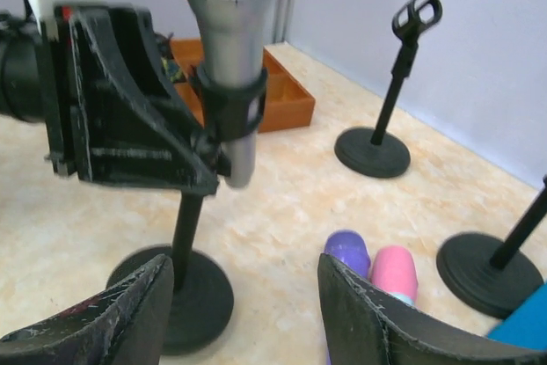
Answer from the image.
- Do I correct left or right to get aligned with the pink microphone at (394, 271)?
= right
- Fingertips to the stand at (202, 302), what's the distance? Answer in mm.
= 196
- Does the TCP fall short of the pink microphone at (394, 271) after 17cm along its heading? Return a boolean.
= False
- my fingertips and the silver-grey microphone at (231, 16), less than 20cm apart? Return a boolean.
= True
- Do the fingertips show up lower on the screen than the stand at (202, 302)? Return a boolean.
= False
